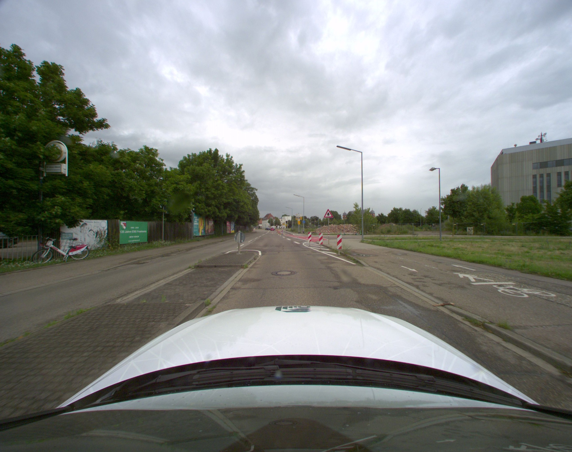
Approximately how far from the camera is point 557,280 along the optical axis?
524 cm

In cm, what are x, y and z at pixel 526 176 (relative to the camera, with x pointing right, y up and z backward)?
(7006, 1422, -6335)

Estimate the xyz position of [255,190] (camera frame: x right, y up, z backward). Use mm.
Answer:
(-10266, 10033, -63524)

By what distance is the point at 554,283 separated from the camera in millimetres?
5044

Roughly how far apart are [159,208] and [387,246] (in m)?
17.6

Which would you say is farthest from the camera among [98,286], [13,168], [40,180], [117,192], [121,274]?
[117,192]

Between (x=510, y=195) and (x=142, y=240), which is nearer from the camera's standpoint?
(x=142, y=240)

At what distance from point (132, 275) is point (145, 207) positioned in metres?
12.2

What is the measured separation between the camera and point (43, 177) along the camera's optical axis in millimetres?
9357

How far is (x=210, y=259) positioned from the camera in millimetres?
9527

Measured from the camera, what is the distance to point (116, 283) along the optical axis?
604cm

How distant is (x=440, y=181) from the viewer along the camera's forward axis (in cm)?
2083

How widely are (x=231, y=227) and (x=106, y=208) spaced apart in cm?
2759

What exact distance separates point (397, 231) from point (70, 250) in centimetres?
4212

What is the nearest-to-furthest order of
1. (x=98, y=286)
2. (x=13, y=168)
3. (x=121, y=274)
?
(x=98, y=286)
(x=121, y=274)
(x=13, y=168)

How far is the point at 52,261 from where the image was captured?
892cm

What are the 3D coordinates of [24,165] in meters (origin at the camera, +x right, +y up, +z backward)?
(-10.57, 2.32, -8.51)

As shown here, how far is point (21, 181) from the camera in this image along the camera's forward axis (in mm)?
8130

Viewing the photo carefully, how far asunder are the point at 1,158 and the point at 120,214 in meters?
8.59

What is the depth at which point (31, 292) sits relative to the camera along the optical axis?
17.6ft

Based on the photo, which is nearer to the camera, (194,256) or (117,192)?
(194,256)

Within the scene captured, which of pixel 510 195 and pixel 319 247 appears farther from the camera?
pixel 510 195

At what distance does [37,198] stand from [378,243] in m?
20.7
